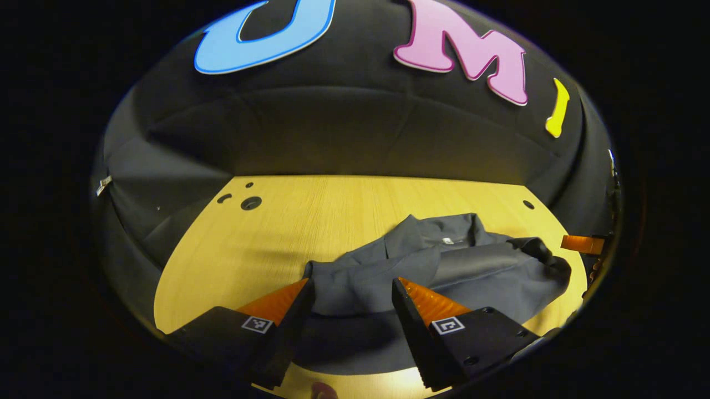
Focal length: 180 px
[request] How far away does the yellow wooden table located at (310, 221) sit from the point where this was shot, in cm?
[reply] 32.4cm
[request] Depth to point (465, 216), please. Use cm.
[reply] 31.9cm
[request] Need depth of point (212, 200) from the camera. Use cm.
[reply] 37.3cm
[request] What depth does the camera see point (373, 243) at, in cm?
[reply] 28.1cm
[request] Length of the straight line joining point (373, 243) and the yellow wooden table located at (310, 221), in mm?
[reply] 125mm
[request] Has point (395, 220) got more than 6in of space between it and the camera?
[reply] yes
